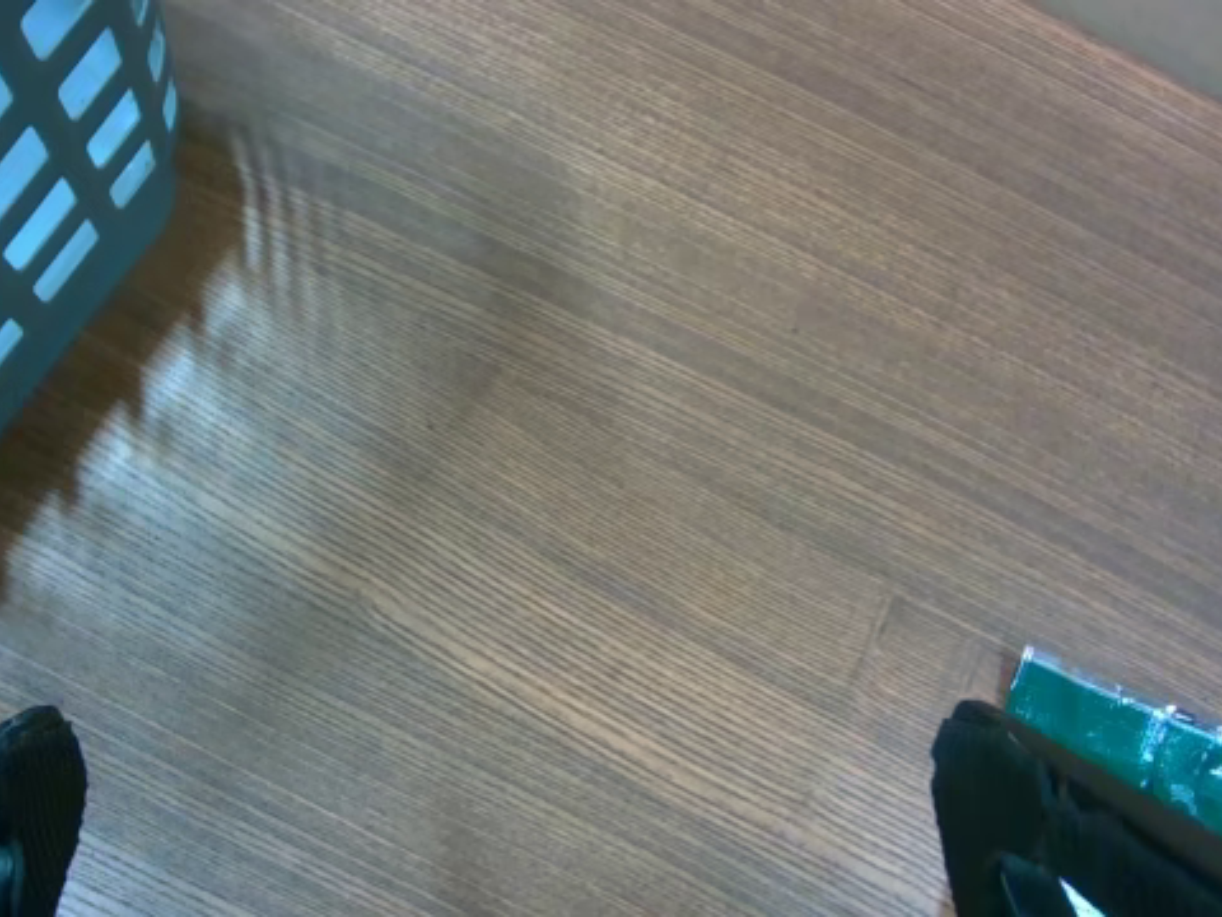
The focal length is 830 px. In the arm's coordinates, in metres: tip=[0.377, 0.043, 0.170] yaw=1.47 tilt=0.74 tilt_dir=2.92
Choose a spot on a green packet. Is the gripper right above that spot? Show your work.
Green packet: at (1177, 755)
Spot straight below the gripper: (449, 717)
Gap right in the image ≈ 0.258 m
Gap up in the image ≈ -0.013 m
Image right, in the arm's axes = (cos(yaw), sin(yaw)) = (cos(1.47), sin(1.47)) = (0.101, 0.995)
Image up, in the arm's axes = (-sin(yaw), cos(yaw)) = (-0.995, 0.101)
Move = gap right × image right + gap up × image up = 0.258 × (0.101, 0.995) + (-0.013) × (-0.995, 0.101) = (0.039, 0.255) m
New position = tip + move = (0.377, 0.043) + (0.039, 0.255) = (0.416, 0.298) m
Distance to move = √(0.039² + 0.255²) = 0.258 m
Lined up (within 0.02 m)? 0.258 ≥ 0.02, so no
